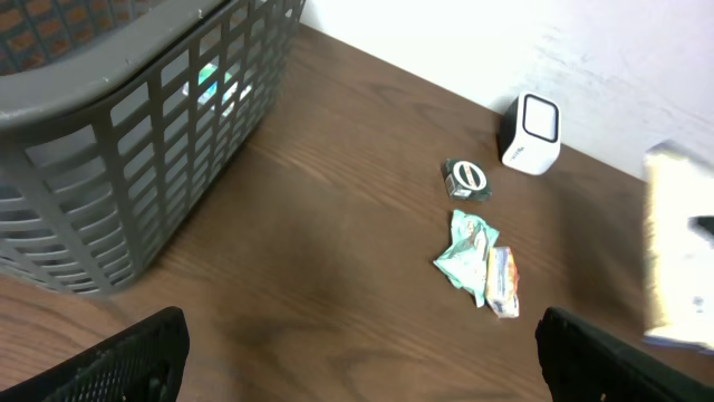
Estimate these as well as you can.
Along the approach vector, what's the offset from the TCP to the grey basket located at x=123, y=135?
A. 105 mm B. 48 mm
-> A.
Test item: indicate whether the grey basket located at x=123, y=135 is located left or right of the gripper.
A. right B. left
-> B.
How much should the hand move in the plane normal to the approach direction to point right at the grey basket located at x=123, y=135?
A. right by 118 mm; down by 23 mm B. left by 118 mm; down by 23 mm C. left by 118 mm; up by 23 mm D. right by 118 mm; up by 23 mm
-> C.
